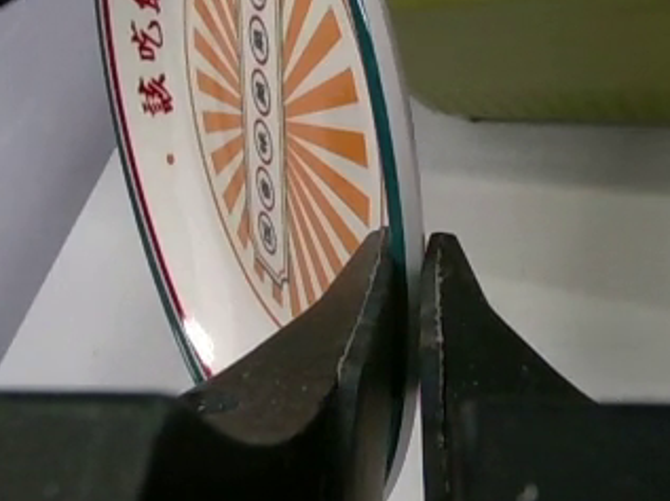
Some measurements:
How far does the camera sit from point [322, 172]? Round it. Answer in a sentence. The depth of point [322, 172] is 7 inches.
Can you tell how far point [189, 275] is from the camera? Round it. Answer in a sentence. The distance between the camera and point [189, 275] comes out to 10 inches.
How far away does point [601, 47] sit from the point where this was shot? Round it. Answer in a sentence. Point [601, 47] lies at roughly 14 inches from the camera.
Relative to point [229, 233], how far back does point [603, 280] sit? Round it. Answer in a sentence. The depth of point [603, 280] minus the depth of point [229, 233] comes out to 8 inches.
How much farther than point [366, 339] is point [64, 347] from the camera? Round it. Answer in a sentence. With point [366, 339] set to zero depth, point [64, 347] sits at 28 inches.
Please estimate how far point [601, 47] lies from point [322, 172]. Round it. Answer in a sentence. The distance of point [601, 47] from point [322, 172] is about 9 inches.
